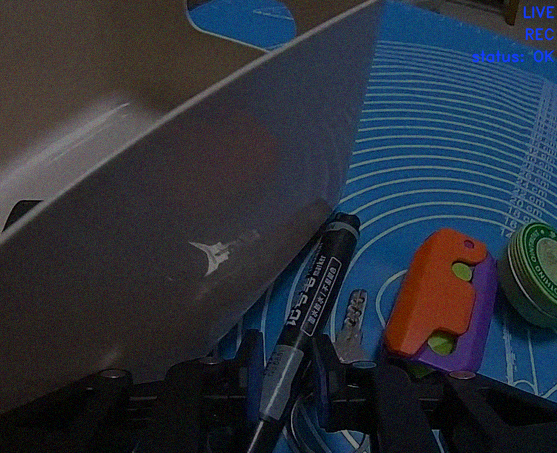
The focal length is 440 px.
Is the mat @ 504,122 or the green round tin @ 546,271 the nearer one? The green round tin, by the look of it.
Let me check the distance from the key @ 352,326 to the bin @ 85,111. It's about 22.4 centimeters.
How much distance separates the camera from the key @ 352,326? Its depth is about 18.4 centimeters.
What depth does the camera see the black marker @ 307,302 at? Around 17.7 centimeters.
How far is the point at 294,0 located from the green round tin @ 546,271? Looks like 16.9 centimeters.
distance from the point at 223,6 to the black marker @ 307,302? approx 36.0 centimeters
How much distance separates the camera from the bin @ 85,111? Close to 27.8 centimeters.
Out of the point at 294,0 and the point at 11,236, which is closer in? Pretty sure it's the point at 11,236.
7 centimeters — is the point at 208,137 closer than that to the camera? no
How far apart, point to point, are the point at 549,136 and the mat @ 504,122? roughly 3.7 centimeters
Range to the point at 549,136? It's about 28.0 centimeters away.
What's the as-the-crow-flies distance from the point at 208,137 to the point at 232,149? Straight line: 1.2 centimeters.
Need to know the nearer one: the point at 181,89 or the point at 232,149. the point at 232,149
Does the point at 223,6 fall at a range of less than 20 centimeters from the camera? no
